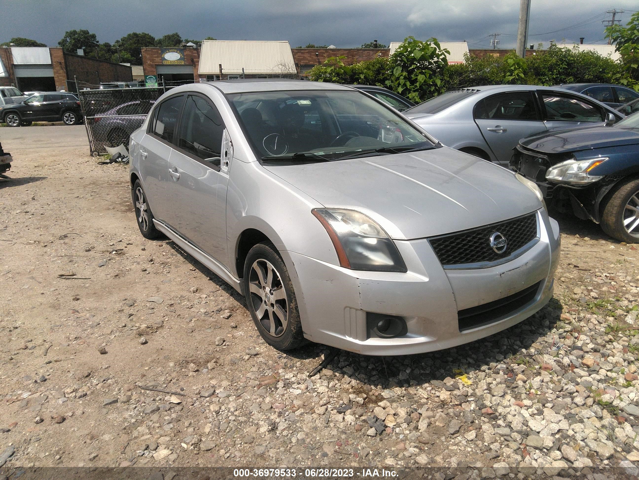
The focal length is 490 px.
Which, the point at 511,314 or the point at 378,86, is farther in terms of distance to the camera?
the point at 378,86

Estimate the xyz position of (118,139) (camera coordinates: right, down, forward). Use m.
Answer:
(-5.17, -2.57, 12.70)

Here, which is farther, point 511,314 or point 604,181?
point 604,181

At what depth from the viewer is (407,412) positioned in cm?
271

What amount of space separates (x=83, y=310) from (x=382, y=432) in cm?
275

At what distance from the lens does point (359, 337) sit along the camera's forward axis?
2730mm

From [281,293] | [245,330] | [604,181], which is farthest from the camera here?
[604,181]

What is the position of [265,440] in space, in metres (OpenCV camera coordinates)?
(-0.28, 1.03, 2.54)

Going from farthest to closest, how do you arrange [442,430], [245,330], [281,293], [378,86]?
1. [378,86]
2. [245,330]
3. [281,293]
4. [442,430]

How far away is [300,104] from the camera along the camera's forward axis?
12.9ft

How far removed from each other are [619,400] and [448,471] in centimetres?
114

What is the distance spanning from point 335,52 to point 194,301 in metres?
37.3

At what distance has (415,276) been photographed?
2619 millimetres

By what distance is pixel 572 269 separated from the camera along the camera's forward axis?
444 centimetres

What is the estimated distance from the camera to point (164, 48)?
4281 cm

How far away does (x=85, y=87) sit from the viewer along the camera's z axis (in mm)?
15805

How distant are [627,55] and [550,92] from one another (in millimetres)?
11370

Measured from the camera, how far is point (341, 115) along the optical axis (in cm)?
408

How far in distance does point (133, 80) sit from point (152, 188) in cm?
6358

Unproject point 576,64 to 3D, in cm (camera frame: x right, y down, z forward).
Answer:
(845, -579, 1623)

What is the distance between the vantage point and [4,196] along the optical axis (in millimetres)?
8484

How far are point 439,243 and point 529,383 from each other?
102 centimetres
